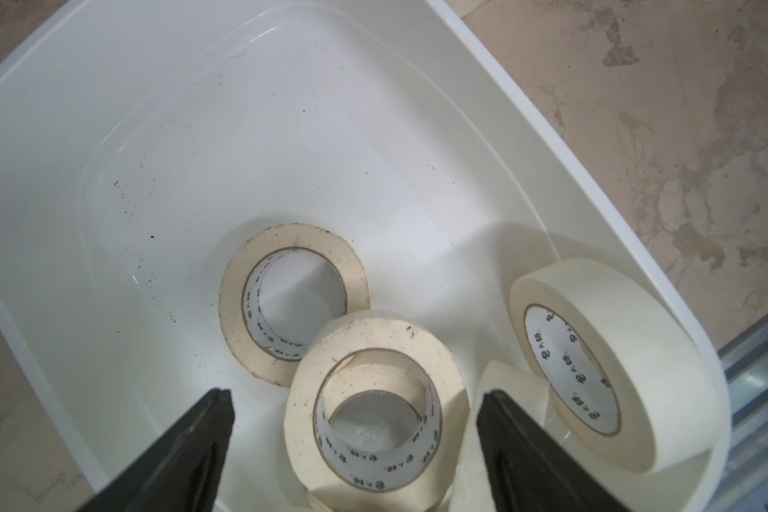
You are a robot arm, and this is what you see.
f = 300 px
Operator: Horizontal alignment with the pinched cream masking-tape roll at (609, 347) requires moving which way, left or right?
A: right B: left
Robot: A
Operator: How far does the arm still need to advance before the fingertips are even with the pinched cream masking-tape roll at (609, 347)?
A: 0.050 meters B: 0.024 meters
Robot: A
